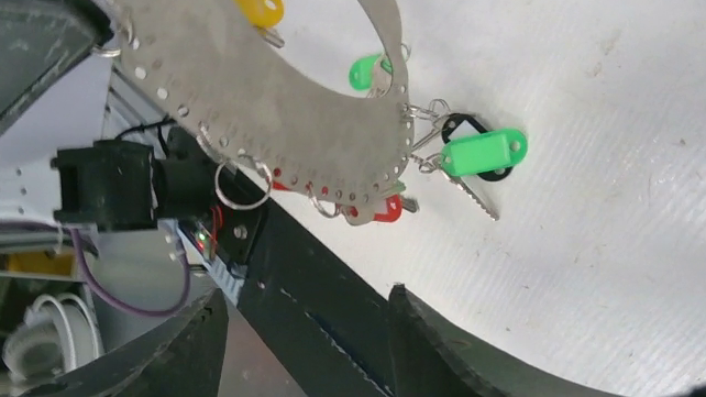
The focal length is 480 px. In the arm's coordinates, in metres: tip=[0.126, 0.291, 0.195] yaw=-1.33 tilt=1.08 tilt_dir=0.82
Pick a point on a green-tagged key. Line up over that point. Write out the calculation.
Green-tagged key: pixel (486, 152)
Spot straight below the gripper: (533, 257)
Error right in the image ≈ -0.019 m
Error up in the image ≈ 0.060 m
Image right, in the arm's axes = (cos(yaw), sin(yaw)) = (cos(-1.33), sin(-1.33)) = (0.238, -0.971)
Image up, in the arm's axes = (-sin(yaw), cos(yaw)) = (0.971, 0.238)
Move = error right × image right + error up × image up = -0.019 × (0.238, -0.971) + 0.060 × (0.971, 0.238) = (0.054, 0.033) m
Goal = tip + move = (0.126, 0.291) + (0.054, 0.033) = (0.180, 0.324) m
Distance to move = √(0.054² + 0.033²) = 0.063 m
Lined up already (within 0.02 m)? 0.063 ≥ 0.02, so no
